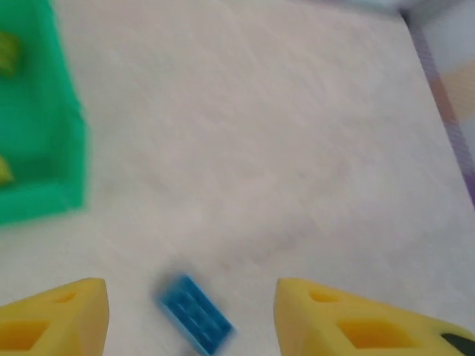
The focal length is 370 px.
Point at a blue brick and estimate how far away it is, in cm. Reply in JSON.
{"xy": [193, 312], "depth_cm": 29.8}
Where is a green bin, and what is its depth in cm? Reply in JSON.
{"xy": [32, 203], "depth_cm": 25.8}
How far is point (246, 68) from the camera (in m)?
0.438
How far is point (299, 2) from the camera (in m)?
0.523
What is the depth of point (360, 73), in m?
0.530
